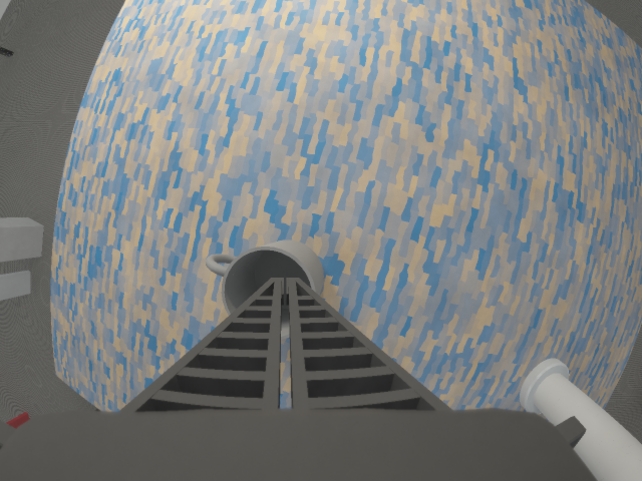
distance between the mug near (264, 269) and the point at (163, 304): 16 cm
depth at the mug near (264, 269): 34 cm
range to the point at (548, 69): 29 cm
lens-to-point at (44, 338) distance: 118 cm
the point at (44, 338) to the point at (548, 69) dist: 247 cm
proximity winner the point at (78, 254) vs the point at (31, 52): the point at (78, 254)
